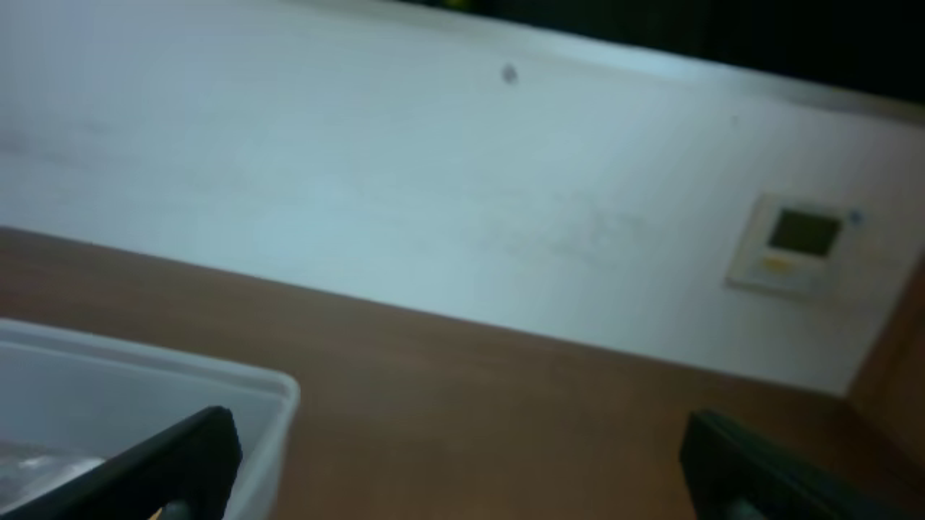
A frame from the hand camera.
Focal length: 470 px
In the real world, how wide is the display? Measure in cm.
~5.4 centimetres
What's the end-to-end length of the display? Measure in cm.
~7.7 centimetres
Range to the display? Measure in cm.
~59.9 centimetres
